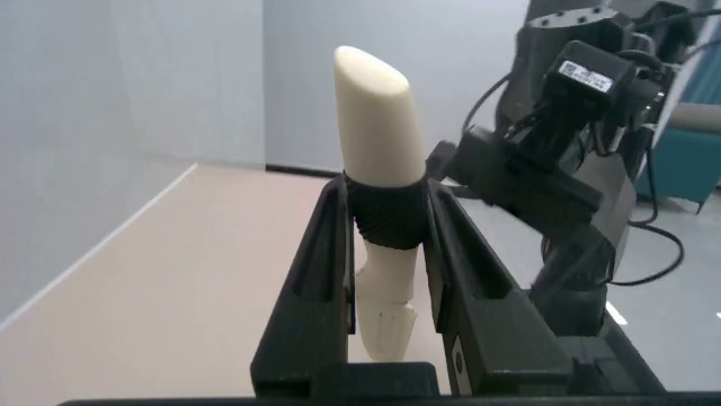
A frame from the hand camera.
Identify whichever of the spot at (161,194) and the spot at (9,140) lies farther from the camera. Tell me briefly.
That would be the spot at (161,194).
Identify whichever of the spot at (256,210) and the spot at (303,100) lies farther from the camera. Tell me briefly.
That would be the spot at (303,100).
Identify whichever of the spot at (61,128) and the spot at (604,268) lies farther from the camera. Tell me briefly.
That would be the spot at (61,128).
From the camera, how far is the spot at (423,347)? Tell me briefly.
Estimated at 47.5 centimetres.
